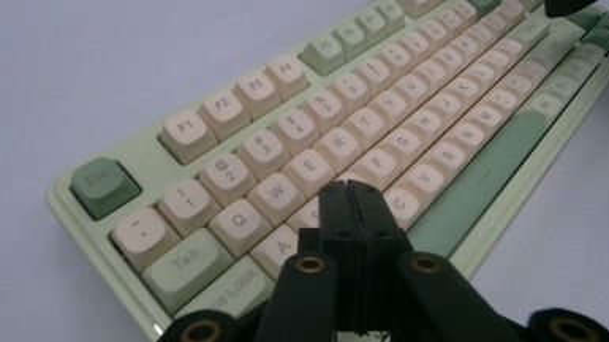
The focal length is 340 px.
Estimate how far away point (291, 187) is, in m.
0.14
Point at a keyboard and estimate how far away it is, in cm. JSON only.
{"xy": [429, 100], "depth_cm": 17.6}
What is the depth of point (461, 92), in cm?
18.0
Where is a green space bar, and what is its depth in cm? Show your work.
Location: (438, 230)
Edge pixels: (465, 169), (494, 196)
Size in pixels = √((494 - 465)² + (196 - 169)²) = 40 px
Actual size ≈ 1.7 cm
Distance = focal length · actual size / size in pixels = 340 · 1.7 / 40 = 14.4 cm
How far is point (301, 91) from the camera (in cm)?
17.2
